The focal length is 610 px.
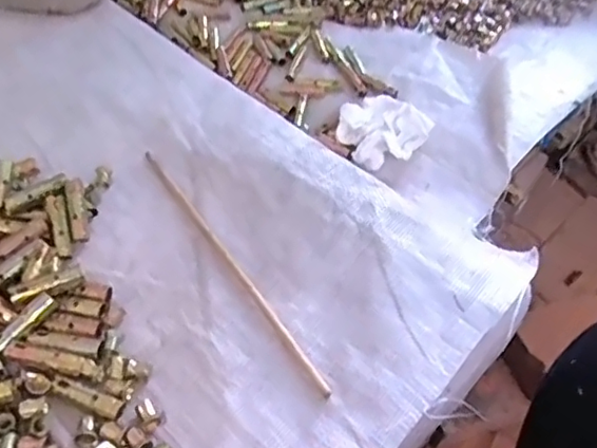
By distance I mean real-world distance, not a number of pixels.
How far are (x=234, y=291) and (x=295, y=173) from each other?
3.65 inches

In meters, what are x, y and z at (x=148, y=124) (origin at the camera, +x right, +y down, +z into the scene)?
(-0.114, -0.076, 0.466)

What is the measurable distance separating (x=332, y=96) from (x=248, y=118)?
0.088m

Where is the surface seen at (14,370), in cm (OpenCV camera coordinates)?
(-15.1, 7.7, 32.5)

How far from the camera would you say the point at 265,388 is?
33.9 centimetres

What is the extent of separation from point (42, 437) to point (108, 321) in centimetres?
7.1

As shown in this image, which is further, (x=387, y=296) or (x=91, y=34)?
(x=91, y=34)

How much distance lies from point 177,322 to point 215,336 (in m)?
0.024

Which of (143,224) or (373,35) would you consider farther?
(373,35)

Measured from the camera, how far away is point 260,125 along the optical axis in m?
0.463

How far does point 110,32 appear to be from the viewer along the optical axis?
1.766 feet

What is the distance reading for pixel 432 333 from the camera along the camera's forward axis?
0.344 meters

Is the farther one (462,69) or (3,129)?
(462,69)

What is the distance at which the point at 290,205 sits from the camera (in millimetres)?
410

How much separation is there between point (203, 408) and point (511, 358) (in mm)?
613

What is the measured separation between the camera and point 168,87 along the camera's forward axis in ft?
1.627

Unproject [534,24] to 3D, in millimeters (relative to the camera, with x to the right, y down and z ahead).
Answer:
(240, -203, 625)

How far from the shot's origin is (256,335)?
0.362m

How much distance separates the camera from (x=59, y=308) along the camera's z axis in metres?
0.352

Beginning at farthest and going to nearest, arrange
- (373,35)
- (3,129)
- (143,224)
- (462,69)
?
(373,35), (462,69), (3,129), (143,224)

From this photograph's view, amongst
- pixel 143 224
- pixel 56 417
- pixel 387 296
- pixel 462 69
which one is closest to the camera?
pixel 56 417

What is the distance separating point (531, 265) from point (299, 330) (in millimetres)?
160

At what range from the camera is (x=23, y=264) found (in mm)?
357
